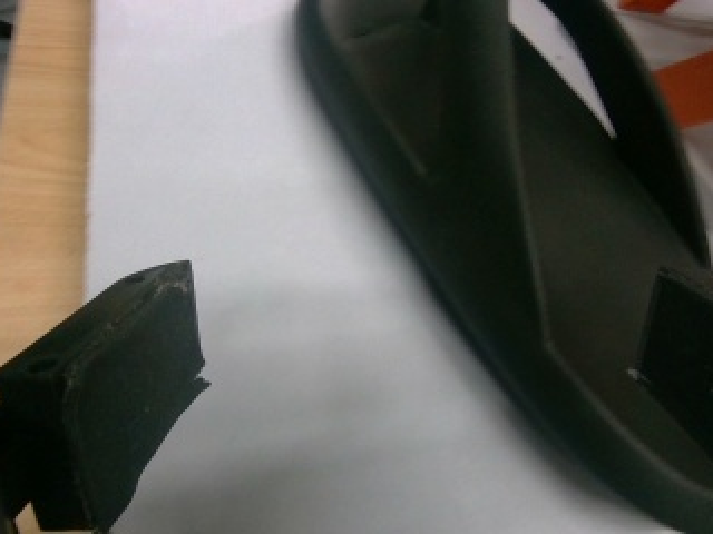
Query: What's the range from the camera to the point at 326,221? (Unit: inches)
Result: 6.8 in.
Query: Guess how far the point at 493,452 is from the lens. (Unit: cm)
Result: 14.1 cm.
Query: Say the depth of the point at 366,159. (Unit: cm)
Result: 17.9 cm.
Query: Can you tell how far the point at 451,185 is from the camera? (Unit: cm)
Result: 15.3 cm.
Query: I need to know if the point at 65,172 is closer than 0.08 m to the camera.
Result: No.
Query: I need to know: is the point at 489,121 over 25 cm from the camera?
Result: No.
